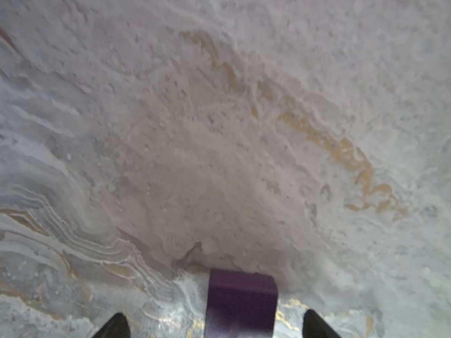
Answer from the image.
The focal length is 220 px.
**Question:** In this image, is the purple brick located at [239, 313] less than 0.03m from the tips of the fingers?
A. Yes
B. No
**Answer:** A

